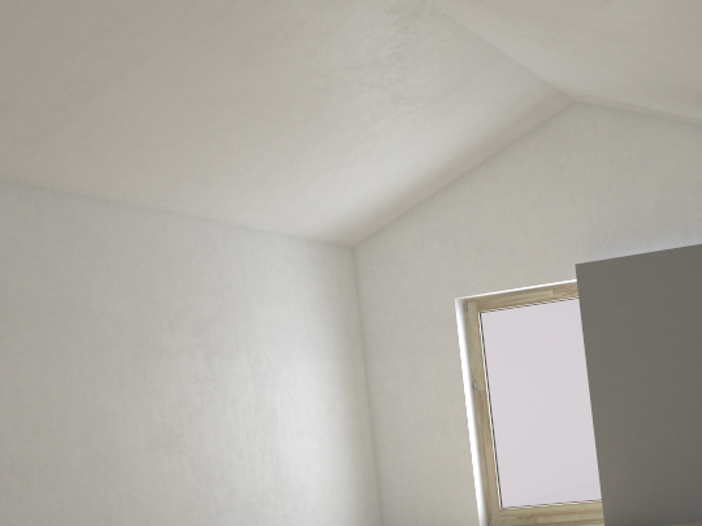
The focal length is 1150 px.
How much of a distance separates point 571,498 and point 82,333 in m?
4.53

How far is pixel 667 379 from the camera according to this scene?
29.9 ft

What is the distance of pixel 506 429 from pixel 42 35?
5.59 metres

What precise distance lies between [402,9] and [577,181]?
3.06 metres

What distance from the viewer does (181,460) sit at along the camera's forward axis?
8.39 metres

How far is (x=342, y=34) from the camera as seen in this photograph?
752 cm

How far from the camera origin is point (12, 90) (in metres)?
6.70

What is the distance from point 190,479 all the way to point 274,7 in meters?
3.43

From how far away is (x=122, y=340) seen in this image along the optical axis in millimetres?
8116

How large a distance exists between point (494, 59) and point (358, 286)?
10.0 ft

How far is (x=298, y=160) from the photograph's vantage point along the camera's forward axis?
29.2 ft

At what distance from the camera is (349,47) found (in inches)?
303

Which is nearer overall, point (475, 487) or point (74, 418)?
point (74, 418)

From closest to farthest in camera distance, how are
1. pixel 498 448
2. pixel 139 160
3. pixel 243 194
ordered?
1. pixel 139 160
2. pixel 243 194
3. pixel 498 448

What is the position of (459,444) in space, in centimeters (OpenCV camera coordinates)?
(97, 164, 1034)

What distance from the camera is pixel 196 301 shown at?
8.89 metres

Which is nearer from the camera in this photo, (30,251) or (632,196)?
(30,251)

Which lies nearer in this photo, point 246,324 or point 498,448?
point 246,324

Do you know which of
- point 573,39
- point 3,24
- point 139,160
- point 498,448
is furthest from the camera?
point 498,448

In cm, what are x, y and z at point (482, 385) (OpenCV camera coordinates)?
(119, 111, 1048)

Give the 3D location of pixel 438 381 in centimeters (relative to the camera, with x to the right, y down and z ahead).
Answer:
(79, 107, 1050)

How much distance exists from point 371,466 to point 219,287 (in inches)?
100

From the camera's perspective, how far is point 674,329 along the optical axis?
9.13 m
